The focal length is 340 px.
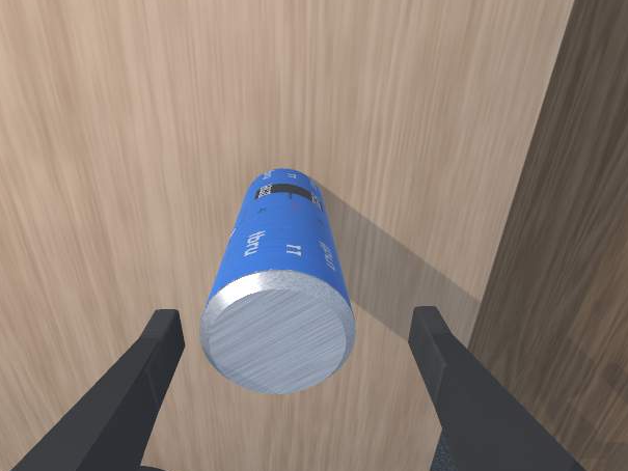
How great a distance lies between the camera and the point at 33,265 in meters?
0.24

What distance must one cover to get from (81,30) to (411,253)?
24.5 cm

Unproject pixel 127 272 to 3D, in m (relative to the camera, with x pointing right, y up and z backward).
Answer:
(-0.136, -0.027, -0.248)

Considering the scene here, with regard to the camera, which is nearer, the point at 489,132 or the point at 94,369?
the point at 489,132

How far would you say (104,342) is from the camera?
0.27 meters

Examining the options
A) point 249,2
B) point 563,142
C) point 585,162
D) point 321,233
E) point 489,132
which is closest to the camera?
point 321,233

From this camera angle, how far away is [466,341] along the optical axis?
0.978 ft

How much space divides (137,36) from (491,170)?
0.23 meters

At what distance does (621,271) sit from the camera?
0.53 metres

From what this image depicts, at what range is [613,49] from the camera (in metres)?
0.55

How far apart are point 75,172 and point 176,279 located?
96mm

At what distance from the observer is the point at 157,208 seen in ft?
0.75

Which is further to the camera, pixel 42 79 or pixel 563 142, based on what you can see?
pixel 563 142

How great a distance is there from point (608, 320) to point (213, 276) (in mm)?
623

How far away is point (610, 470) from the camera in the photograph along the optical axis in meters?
0.54

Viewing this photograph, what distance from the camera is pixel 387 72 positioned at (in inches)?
7.99

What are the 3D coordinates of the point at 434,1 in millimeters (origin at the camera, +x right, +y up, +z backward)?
(66, 128, -189)
